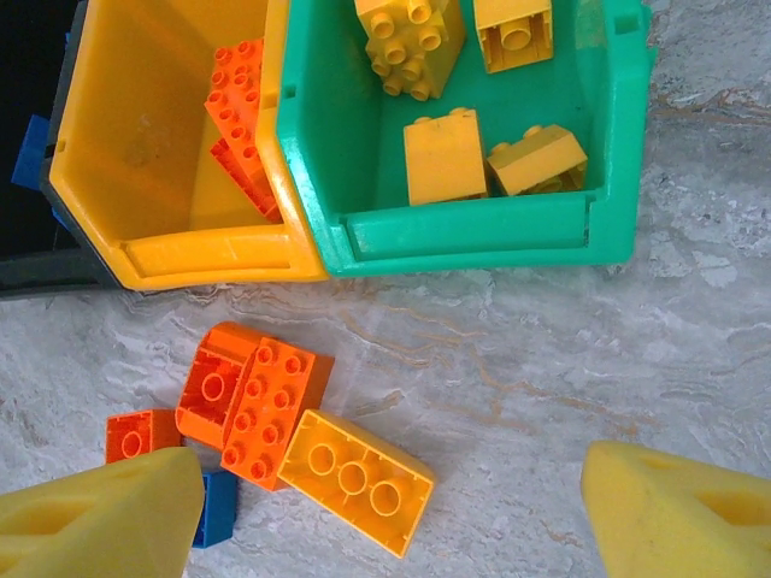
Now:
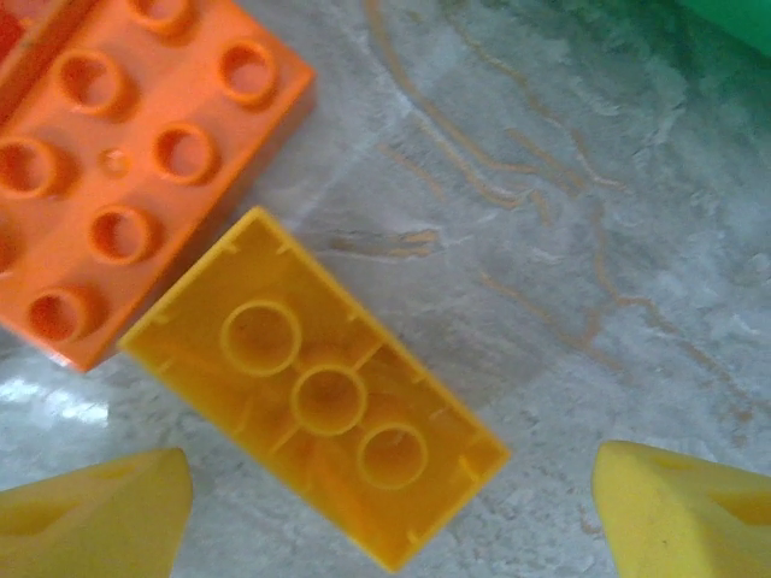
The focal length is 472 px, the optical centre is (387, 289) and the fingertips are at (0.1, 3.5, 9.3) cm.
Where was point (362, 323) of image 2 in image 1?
[353, 441]
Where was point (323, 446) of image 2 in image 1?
[357, 500]
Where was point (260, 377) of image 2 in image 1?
[326, 475]
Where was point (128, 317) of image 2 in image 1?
[280, 465]
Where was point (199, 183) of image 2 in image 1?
[288, 407]
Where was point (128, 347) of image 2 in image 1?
[280, 475]
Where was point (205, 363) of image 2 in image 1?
[306, 475]
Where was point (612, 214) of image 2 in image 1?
[480, 347]
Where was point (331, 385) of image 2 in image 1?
[355, 472]
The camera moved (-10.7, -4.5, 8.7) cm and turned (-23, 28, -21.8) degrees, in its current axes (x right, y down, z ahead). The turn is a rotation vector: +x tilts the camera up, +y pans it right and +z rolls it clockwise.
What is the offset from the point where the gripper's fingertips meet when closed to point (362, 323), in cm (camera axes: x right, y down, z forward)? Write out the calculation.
Match in image 1: (353, 441)
Lens distortion: small
Without the rotation = (353, 441) rotated by (23, -28, 21.8) degrees = (73, 180)
Disparity in x = 73 - 362 = -289 px
Pixels from centre = 73 - 387 = -314 px
Depth = (focal length · move right - pixels from centre · move ahead) / disparity = (472 · (-10.7) - (-314) · 8.7) / (-289) = (-5050.4 - (-2731.8)) / (-289) = -2318.6 / (-289) = 8.0 cm
Right of the camera = (x - centre x) · depth / focal length = (362 - 387) · 8.0 / 472 = -0.4 cm
Down from the camera = (y - centre y) · depth / focal length = (323 - 289) · 8.0 / 472 = 0.6 cm
Offset = (right, down, depth) - fingertips = (-0.4, 0.6, 8.0) - (0.1, 3.5, 9.3) = (-0.5, -2.9, -1.3) cm
Between the fingers? no
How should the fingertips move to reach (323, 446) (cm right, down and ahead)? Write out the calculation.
Match in image 1: (357, 500)
Lens distortion: small
Without the rotation = (357, 500) rotated by (23, -28, 21.8) degrees = (61, 242)
Disparity in x = 61 - 323 = -262 px
Pixels from centre = 61 - 387 = -326 px
Depth = (focal length · move right - pixels from centre · move ahead) / disparity = (472 · (-10.7) - (-326) · 8.7) / (-262) = (-5050.4 - (-2836.2)) / (-262) = -2214.2 / (-262) = 8.5 cm
Right of the camera = (x - centre x) · depth / focal length = (323 - 387) · 8.5 / 472 = -1.2 cm
Down from the camera = (y - centre y) · depth / focal length = (446 - 289) · 8.5 / 472 = 2.8 cm
Offset = (right, down, depth) - fingertips = (-1.2, 2.8, 8.5) - (0.1, 3.5, 9.3) = (-1.3, -0.7, -0.8) cm
Between the fingers? maybe
